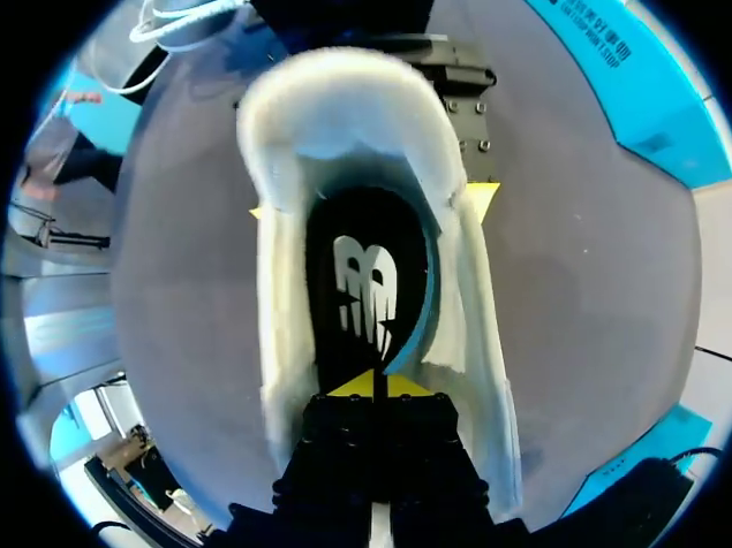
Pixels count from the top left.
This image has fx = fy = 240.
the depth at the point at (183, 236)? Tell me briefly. Approximately 0.172m.
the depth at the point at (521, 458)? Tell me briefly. Approximately 0.140m.
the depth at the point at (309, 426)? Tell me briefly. Approximately 0.069m.
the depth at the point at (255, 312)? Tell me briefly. Approximately 0.163m.
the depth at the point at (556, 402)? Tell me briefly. Approximately 0.136m.
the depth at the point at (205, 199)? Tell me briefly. Approximately 0.168m.
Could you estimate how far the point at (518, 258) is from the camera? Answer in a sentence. It's roughly 0.140m from the lens.
